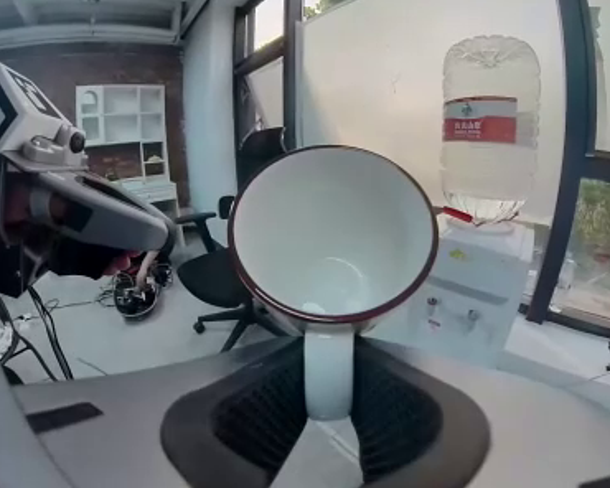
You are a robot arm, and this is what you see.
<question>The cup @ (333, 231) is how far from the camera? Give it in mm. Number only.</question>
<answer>112</answer>
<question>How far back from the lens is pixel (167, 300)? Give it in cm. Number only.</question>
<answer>185.6</answer>
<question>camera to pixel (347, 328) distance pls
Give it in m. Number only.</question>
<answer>0.095</answer>
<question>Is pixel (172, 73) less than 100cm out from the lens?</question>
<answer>no</answer>
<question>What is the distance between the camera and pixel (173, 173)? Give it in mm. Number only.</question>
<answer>3014</answer>
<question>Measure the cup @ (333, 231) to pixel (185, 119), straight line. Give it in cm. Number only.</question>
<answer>351.0</answer>
